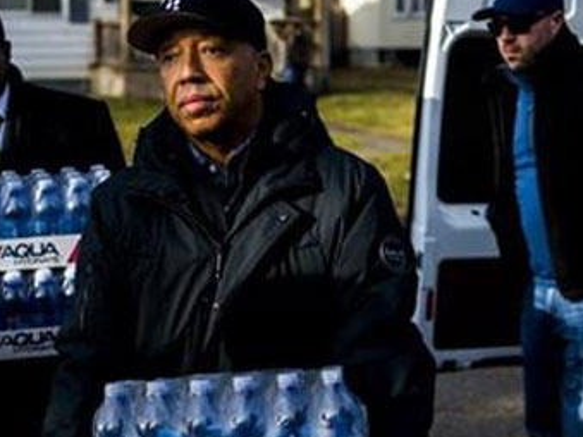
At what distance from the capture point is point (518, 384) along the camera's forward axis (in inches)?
327

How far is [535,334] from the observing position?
17.2ft

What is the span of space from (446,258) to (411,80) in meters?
24.8

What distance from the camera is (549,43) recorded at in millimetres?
4950

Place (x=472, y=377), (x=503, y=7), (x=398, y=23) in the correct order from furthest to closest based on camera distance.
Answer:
(x=398, y=23)
(x=472, y=377)
(x=503, y=7)

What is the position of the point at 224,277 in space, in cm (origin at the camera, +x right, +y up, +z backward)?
(-14, -13, -292)

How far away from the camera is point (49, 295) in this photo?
13.4ft

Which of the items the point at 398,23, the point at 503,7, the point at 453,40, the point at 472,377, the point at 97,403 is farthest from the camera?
the point at 398,23

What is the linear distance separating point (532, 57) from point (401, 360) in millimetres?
2332

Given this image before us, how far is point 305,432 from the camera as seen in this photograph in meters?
2.69

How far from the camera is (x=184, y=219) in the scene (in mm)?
2945

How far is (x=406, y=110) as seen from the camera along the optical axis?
74.0ft

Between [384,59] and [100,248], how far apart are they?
116 ft

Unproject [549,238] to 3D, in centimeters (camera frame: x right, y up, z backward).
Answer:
(94, -7, -505)

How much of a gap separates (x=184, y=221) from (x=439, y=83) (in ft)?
10.3

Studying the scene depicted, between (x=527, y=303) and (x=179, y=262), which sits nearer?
(x=179, y=262)

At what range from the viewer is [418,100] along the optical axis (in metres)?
5.96

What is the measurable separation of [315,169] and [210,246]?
0.93 feet

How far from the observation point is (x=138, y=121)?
815 inches

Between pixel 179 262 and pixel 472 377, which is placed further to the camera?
pixel 472 377

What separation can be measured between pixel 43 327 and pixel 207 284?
4.33 ft

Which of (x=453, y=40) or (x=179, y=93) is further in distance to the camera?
(x=453, y=40)

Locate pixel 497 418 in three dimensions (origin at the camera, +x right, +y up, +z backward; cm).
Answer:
(113, -110, -754)
